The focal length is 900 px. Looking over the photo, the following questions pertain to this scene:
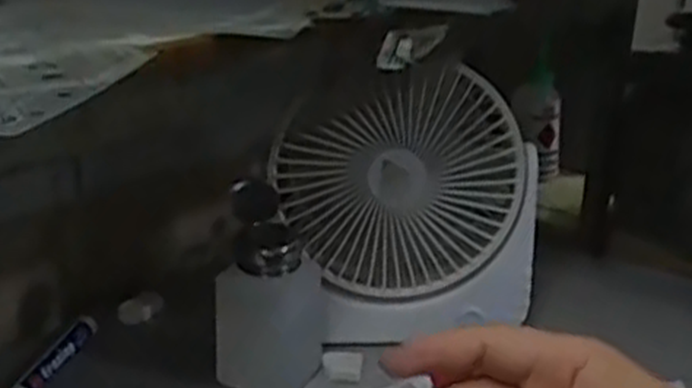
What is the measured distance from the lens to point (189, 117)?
0.376 metres

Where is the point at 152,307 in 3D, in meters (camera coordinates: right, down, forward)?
(-0.142, 0.083, 0.657)

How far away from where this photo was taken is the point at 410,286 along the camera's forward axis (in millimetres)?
623

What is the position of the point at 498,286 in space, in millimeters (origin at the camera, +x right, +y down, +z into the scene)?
(106, 64, 620)

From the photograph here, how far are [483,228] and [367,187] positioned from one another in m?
0.086

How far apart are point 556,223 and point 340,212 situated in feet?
1.192

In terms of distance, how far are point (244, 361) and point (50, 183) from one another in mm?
216

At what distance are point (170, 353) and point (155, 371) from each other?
2.1 centimetres

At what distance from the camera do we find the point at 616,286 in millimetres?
781

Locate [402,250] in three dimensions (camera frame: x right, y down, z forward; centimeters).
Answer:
(3.8, 3.8, 61.2)

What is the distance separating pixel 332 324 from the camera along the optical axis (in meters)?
0.606

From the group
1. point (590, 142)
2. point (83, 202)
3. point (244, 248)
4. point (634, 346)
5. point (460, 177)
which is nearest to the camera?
point (244, 248)

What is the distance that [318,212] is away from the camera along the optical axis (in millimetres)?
620

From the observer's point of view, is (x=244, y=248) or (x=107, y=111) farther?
(x=244, y=248)

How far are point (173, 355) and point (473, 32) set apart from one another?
0.434 metres

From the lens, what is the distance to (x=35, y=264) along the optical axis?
2.195ft

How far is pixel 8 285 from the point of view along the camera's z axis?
66.3 cm

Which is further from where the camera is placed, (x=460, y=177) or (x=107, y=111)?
(x=460, y=177)

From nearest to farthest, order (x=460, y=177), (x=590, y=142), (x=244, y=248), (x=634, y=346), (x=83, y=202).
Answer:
(x=244, y=248) < (x=460, y=177) < (x=83, y=202) < (x=634, y=346) < (x=590, y=142)

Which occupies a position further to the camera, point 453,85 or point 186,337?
point 186,337

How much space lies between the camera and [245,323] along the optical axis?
55.5 centimetres

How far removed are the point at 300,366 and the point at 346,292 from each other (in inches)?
2.41

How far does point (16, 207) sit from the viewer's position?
0.657 meters
